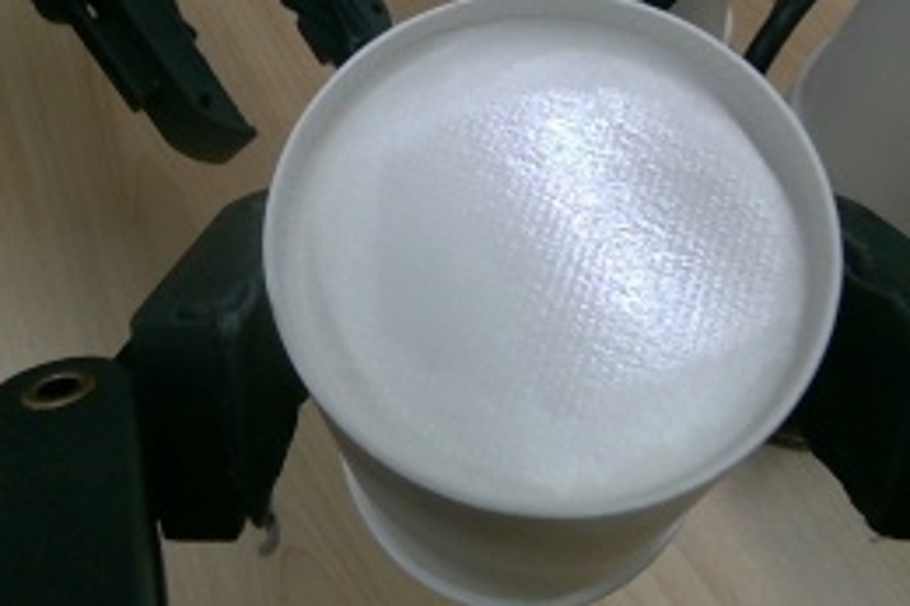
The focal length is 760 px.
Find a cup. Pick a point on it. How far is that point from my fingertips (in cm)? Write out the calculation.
Where the fingertips would meet: at (534, 240), depth ≈ 11.2 cm
Cup: at (558, 285), depth ≈ 7.5 cm
Ahead = object depth − fingertip depth = 7.5 − 11.2 = -3.7 cm
Right of the fingertips ≈ -0.1 cm
Down from the fingertips ≈ 0.2 cm
Total distance = √(ahead² + right² + down²) = √((-3.7)² + (-0.1)² + 0.2²) = 3.7 cm
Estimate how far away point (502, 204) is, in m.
0.079
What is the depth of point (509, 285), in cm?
7.5
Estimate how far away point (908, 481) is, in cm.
7.2
